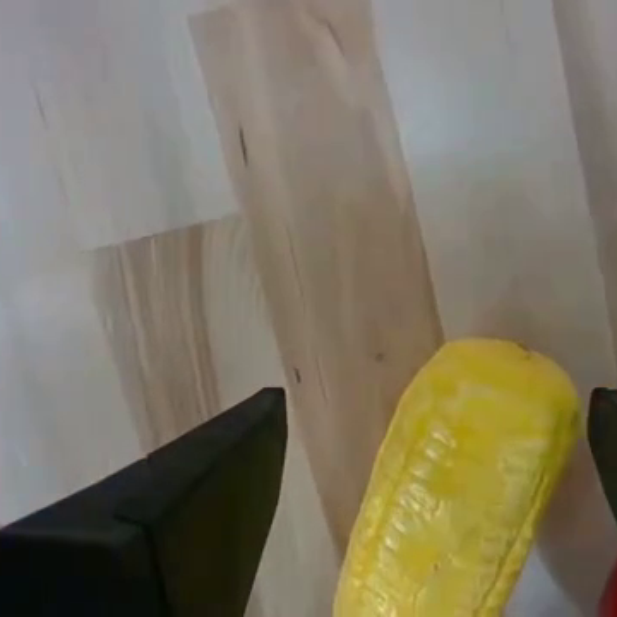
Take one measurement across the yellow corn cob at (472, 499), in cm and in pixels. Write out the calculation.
True size ≈ 3.7 cm
Opposite edges: (377, 458), (534, 526)
Size in the image = √((534 - 377)² + (526 - 458)²) = 171 px
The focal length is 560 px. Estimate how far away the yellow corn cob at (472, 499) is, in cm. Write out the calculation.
Depth = focal length · true size / size in the image = 560 · 3.7 / 171 = 12.1 cm
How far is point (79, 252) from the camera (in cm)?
14.2
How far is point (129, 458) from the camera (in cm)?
15.2
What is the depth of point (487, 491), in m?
0.114
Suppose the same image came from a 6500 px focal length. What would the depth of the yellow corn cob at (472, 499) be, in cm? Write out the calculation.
Depth = focal length · true size / size in the image = 6500 · 3.7 / 171 = 140.6 cm
